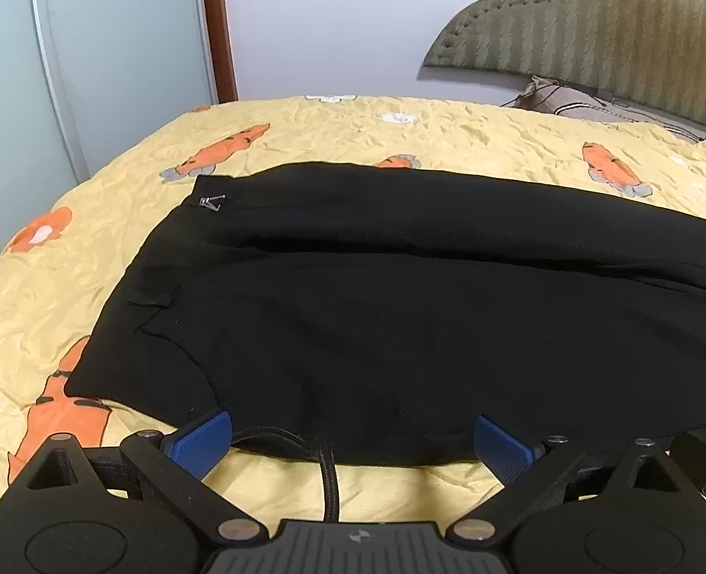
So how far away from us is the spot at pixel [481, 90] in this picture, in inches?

Approx. 50.0 in.

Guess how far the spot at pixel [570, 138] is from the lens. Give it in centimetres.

Approx. 58.3 cm.

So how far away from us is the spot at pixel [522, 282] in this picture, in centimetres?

Approx. 27.6 cm.

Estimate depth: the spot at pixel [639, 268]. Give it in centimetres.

Approx. 27.1 cm.

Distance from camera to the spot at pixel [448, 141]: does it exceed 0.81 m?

No.

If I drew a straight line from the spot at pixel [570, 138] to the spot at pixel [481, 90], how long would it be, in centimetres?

Approx. 82.6 cm.

